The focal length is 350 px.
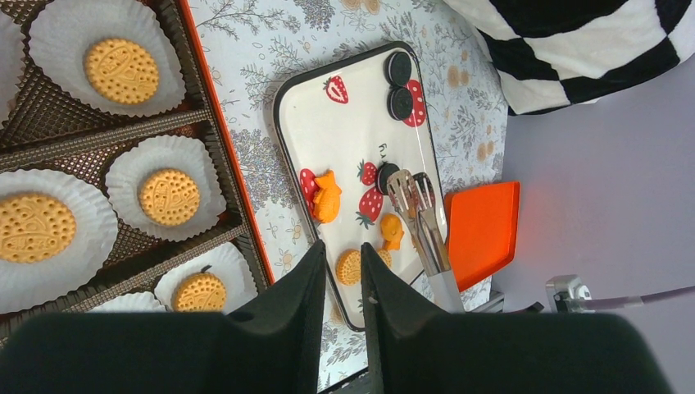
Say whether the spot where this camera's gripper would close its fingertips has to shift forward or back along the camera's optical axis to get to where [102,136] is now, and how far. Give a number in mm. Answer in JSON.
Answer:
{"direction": "forward", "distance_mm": 88}

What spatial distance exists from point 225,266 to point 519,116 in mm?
770

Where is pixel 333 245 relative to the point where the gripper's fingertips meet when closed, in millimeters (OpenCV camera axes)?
(-18, 39, 308)

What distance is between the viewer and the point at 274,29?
36.7cm

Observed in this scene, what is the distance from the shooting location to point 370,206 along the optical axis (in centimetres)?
49.8

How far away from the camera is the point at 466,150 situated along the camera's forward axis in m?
0.679

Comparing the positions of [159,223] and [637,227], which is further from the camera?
[637,227]

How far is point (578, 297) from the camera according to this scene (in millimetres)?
351

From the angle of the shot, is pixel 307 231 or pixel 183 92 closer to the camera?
pixel 183 92

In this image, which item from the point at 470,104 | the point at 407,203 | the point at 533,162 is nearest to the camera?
the point at 407,203

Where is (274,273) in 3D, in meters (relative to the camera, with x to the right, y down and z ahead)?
(-0.085, 0.083, 0.403)

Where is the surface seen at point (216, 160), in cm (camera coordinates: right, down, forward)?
(-11.6, -3.5, 30.8)

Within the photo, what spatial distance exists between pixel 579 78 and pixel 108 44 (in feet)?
2.211

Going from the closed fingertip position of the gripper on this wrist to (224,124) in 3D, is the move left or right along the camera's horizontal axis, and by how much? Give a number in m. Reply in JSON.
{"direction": "left", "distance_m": 0.097}

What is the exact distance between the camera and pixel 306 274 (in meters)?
0.102

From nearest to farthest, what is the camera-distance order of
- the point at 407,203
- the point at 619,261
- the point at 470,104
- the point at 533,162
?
the point at 407,203 < the point at 470,104 < the point at 619,261 < the point at 533,162

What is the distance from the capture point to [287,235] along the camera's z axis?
1.340 feet

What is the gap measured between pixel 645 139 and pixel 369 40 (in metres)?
0.594

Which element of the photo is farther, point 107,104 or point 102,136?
point 107,104

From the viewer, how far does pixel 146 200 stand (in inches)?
11.26

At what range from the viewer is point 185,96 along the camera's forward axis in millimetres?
294

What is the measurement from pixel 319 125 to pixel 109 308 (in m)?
0.274

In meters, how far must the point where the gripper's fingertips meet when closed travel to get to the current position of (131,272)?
0.213

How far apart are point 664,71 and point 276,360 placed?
84.1 centimetres

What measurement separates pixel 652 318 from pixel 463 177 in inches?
18.48

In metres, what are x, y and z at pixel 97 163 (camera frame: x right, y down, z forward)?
(-0.191, -0.028, 0.265)

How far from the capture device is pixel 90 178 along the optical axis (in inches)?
10.35
